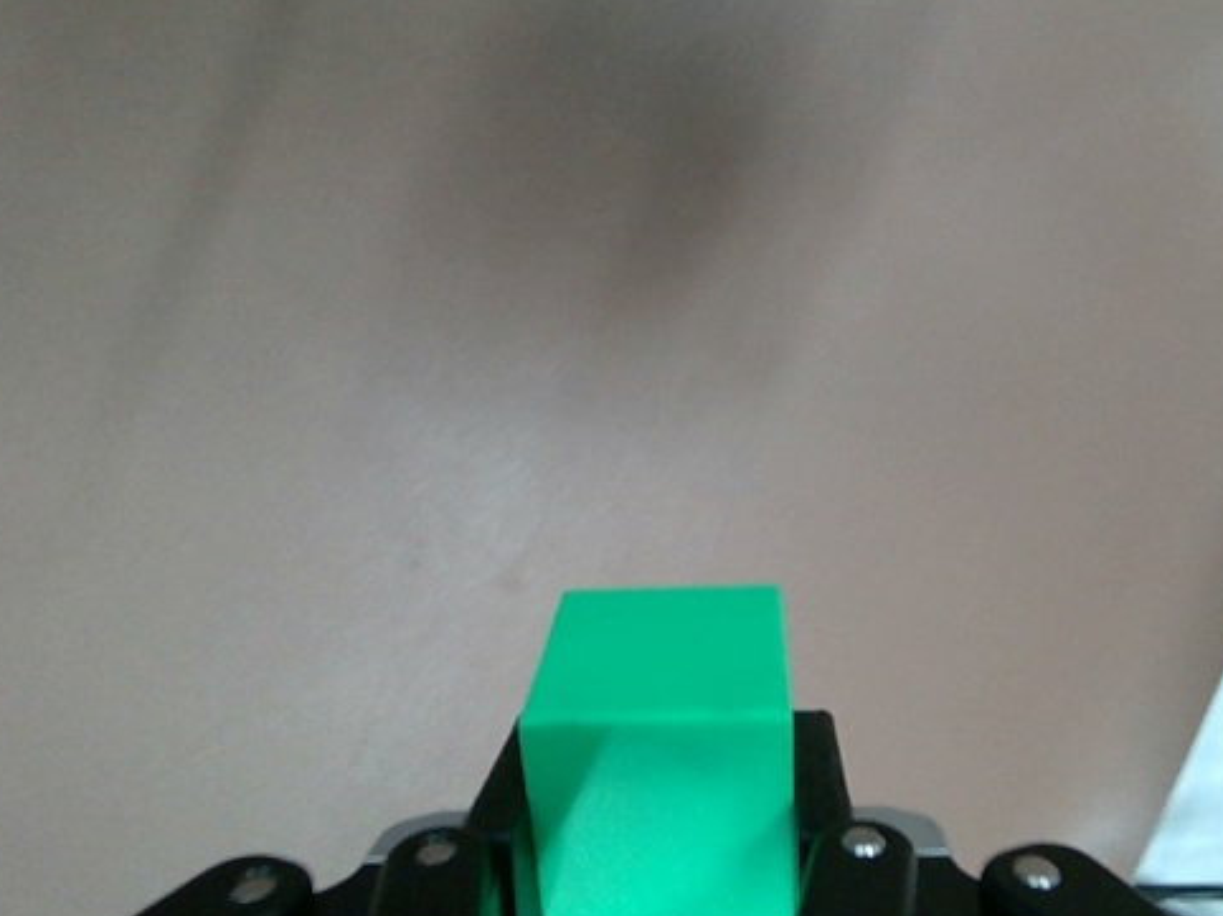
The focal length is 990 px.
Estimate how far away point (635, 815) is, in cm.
12.2
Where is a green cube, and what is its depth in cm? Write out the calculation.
Pixel: (658, 724)
Edge pixels: (522, 765), (794, 755)
Size in the image = √((794 - 522)² + (765 - 755)²) = 272 px
Physical size ≈ 3.4 cm
Depth = focal length · physical size / size in the image = 990 · 3.4 / 272 = 12.4 cm
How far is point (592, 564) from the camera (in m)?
0.35
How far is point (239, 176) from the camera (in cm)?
30.9
